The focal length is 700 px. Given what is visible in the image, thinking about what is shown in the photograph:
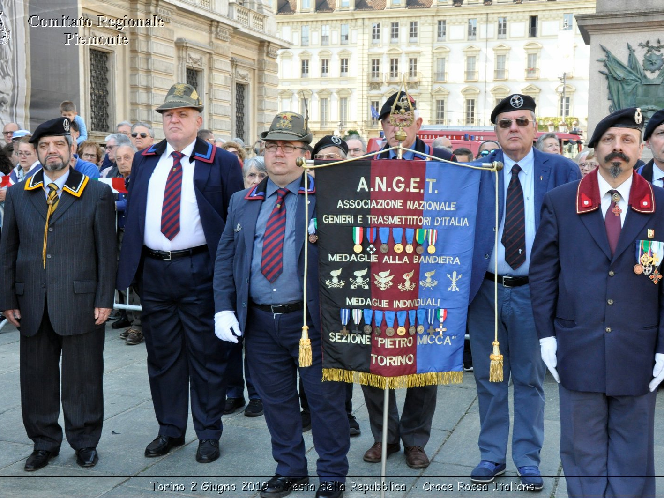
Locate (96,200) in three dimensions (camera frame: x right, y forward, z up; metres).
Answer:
(-1.63, 4.89, 0.33)

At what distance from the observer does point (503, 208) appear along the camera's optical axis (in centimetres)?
464

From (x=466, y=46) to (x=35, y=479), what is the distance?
224ft

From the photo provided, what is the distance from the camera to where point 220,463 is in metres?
4.83

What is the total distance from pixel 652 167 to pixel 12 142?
25.9 ft

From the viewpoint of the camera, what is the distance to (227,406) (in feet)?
19.5

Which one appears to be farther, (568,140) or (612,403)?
(568,140)

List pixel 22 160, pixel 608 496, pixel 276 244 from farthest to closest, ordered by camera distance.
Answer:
pixel 22 160 → pixel 276 244 → pixel 608 496

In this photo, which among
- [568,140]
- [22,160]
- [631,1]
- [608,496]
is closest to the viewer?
[608,496]

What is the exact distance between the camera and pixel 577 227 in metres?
3.73

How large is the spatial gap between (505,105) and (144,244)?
2698 mm

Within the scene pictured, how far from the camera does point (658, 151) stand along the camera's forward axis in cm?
482

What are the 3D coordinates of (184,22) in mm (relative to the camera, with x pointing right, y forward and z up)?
(-5042, 24051, 7750)

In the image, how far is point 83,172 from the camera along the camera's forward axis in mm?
8140

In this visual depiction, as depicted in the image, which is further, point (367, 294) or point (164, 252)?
point (164, 252)

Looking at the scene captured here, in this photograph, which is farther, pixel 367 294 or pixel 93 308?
pixel 93 308

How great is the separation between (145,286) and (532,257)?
2720mm

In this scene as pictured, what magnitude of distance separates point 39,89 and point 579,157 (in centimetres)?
1364

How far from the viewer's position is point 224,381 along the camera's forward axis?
201 inches

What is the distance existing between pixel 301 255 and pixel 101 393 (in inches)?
72.9

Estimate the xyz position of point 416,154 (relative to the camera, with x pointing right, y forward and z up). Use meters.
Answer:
(0.59, 4.84, 0.65)

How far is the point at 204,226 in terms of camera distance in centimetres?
499

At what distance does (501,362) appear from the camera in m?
3.99
